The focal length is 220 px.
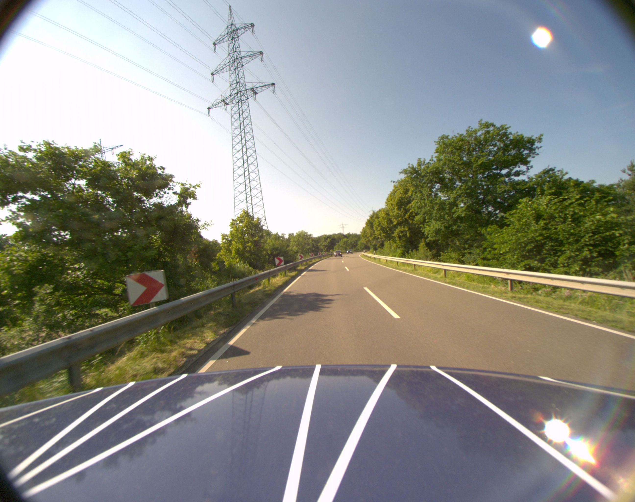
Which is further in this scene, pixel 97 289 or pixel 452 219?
pixel 452 219

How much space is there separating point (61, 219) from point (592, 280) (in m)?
16.1

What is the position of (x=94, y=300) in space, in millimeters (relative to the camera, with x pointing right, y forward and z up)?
(-7983, 7940, -1684)

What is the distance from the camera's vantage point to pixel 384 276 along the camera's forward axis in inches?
521

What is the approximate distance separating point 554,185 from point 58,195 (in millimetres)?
19881

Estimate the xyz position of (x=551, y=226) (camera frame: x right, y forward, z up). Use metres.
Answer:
(9.26, 8.87, 1.07)

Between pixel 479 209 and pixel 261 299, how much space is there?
43.6 ft

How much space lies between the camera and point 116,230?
6765 millimetres

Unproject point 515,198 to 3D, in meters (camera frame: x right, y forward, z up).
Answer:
(10.39, 11.77, 2.90)

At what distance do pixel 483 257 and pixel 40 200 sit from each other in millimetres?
19245

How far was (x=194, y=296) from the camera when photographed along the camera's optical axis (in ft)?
28.3

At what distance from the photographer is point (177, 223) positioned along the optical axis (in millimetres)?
8097

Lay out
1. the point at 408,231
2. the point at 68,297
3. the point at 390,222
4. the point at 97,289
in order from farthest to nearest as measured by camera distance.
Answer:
the point at 390,222 → the point at 408,231 → the point at 97,289 → the point at 68,297

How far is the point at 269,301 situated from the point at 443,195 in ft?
39.8

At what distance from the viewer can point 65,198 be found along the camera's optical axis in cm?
714

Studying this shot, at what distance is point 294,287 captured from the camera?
10.2 m

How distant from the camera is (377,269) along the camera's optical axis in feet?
59.9

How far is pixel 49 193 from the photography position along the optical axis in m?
6.33

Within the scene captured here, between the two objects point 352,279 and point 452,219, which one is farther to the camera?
point 452,219

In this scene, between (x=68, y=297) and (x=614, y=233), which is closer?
(x=68, y=297)

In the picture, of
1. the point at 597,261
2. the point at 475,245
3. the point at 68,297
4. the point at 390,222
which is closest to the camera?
the point at 68,297

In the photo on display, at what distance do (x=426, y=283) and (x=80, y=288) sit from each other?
41.8 feet

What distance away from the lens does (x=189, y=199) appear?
9.19 metres
